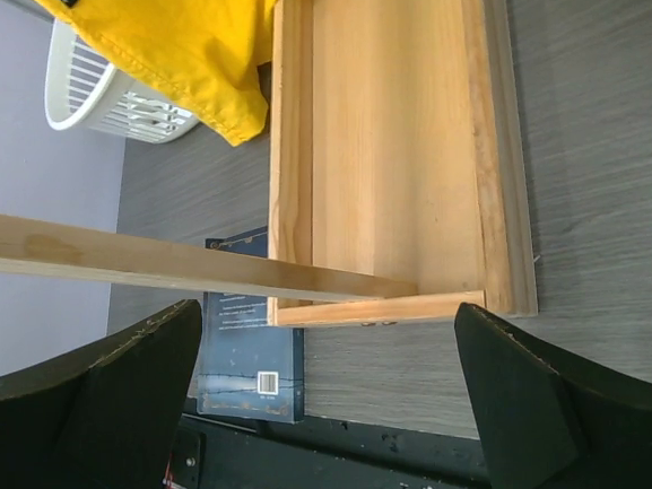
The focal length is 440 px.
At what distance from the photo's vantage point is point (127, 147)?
0.897 m

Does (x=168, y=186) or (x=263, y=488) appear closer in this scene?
(x=263, y=488)

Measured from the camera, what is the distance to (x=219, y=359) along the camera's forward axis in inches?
20.31

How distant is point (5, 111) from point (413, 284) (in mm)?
825

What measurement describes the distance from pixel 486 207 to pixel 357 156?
0.596ft

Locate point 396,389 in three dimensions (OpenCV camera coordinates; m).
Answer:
(0.060, 0.124, 0.375)

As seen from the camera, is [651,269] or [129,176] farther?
[129,176]

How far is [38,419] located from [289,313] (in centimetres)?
34.1

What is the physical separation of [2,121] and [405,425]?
85.7 cm

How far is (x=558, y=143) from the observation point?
313 mm

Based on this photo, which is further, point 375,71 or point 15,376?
point 375,71

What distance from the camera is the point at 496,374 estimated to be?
0.356ft

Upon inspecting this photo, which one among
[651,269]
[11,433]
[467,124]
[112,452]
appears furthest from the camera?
[467,124]

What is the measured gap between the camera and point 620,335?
10.56 inches

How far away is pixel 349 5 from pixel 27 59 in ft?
2.257

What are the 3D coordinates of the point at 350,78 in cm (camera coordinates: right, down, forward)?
(2.6, -17.5, 46.8)

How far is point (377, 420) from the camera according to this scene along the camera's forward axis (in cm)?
38.3

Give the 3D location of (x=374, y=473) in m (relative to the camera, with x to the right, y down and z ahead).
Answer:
(0.042, 0.198, 0.376)

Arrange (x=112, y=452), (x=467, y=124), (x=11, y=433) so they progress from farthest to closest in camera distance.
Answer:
1. (x=467, y=124)
2. (x=112, y=452)
3. (x=11, y=433)

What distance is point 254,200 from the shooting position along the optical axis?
561mm

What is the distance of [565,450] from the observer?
76 mm

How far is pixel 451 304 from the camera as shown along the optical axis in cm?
29.5

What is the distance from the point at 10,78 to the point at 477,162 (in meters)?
0.885
